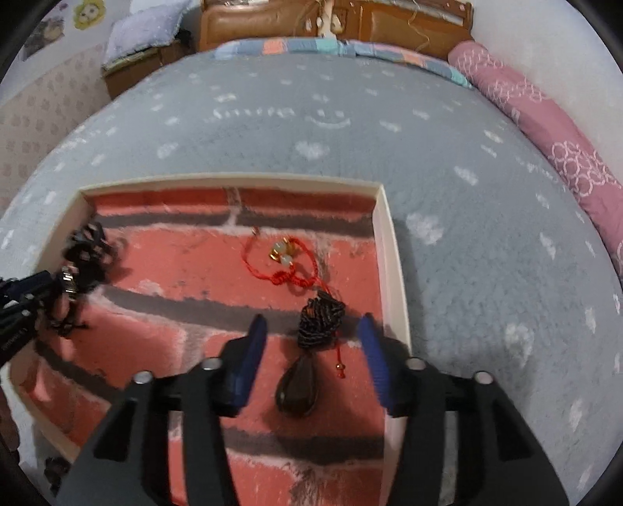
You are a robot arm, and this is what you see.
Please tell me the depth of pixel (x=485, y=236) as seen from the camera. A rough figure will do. ~20 centimeters
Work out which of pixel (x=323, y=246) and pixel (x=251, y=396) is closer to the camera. pixel (x=251, y=396)
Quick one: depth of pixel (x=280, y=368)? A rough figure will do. ~13 centimeters
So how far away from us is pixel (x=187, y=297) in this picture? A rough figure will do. ~15 centimeters
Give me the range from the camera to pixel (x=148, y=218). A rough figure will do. ~19 centimeters
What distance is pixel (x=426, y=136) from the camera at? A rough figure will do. ~32 centimeters
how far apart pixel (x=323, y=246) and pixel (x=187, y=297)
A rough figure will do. ~11 centimeters
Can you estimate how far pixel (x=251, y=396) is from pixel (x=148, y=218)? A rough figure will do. ~18 centimeters
